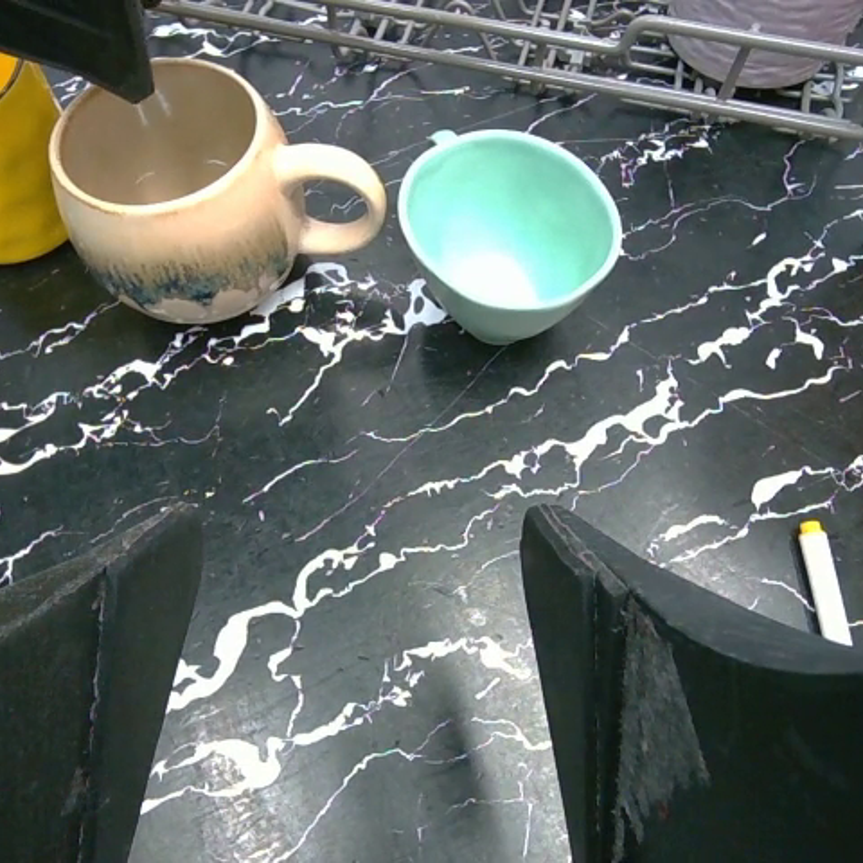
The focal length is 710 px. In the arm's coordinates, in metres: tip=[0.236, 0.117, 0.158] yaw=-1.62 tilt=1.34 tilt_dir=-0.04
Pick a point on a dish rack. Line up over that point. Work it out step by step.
Dish rack: pixel (588, 45)
Spot straight below the gripper: (389, 643)
Offset right in the image ≈ 0.090 m
Offset up in the image ≈ 0.231 m
Image right, in the arm's axes = (cos(yaw), sin(yaw)) = (cos(-1.62), sin(-1.62)) = (-0.049, -0.999)
Image up, in the arm's axes = (-sin(yaw), cos(yaw)) = (0.999, -0.049)
Move = offset right × image right + offset up × image up = 0.090 × (-0.049, -0.999) + 0.231 × (0.999, -0.049) = (0.226, -0.101) m
Target = tip + move = (0.236, 0.117) + (0.226, -0.101) = (0.462, 0.016) m
Distance to move = √(0.226² + (-0.101)²) = 0.248 m
Already lined up (within 0.02 m)? 0.248 ≥ 0.02, so no
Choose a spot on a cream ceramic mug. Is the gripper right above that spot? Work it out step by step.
Cream ceramic mug: pixel (196, 207)
Spot straight below the gripper: (389, 643)
Offset right in the image ≈ -0.067 m
Offset up in the image ≈ 0.142 m
Image right, in the arm's axes = (cos(yaw), sin(yaw)) = (cos(-1.62), sin(-1.62)) = (-0.049, -0.999)
Image up, in the arm's axes = (-sin(yaw), cos(yaw)) = (0.999, -0.049)
Move = offset right × image right + offset up × image up = -0.067 × (-0.049, -0.999) + 0.142 × (0.999, -0.049) = (0.145, 0.060) m
Target = tip + move = (0.236, 0.117) + (0.145, 0.060) = (0.381, 0.177) m
Distance to move = √(0.145² + 0.060²) = 0.157 m
Lined up (within 0.02 m)? 0.157 ≥ 0.02, so no
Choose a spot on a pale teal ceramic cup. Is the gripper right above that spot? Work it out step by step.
Pale teal ceramic cup: pixel (509, 223)
Spot straight below the gripper: (389, 643)
Offset right in the image ≈ 0.058 m
Offset up in the image ≈ 0.183 m
Image right, in the arm's axes = (cos(yaw), sin(yaw)) = (cos(-1.62), sin(-1.62)) = (-0.049, -0.999)
Image up, in the arm's axes = (-sin(yaw), cos(yaw)) = (0.999, -0.049)
Move = offset right × image right + offset up × image up = 0.058 × (-0.049, -0.999) + 0.183 × (0.999, -0.049) = (0.180, -0.067) m
Target = tip + move = (0.236, 0.117) + (0.180, -0.067) = (0.416, 0.050) m
Distance to move = √(0.180² + (-0.067)²) = 0.192 m
Lined up (within 0.02 m)? 0.192 ≥ 0.02, so no
